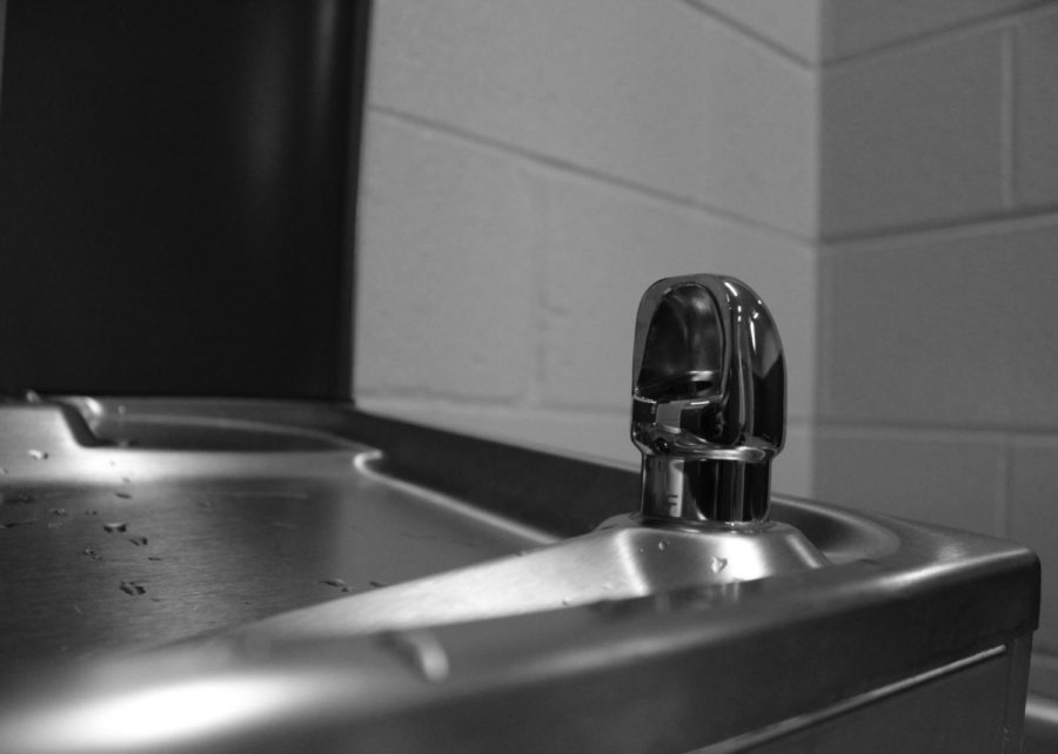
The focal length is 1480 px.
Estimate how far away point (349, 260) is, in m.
1.00
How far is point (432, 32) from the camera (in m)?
1.08
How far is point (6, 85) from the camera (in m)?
0.81
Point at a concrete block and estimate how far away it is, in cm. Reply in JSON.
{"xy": [443, 268], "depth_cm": 108.8}
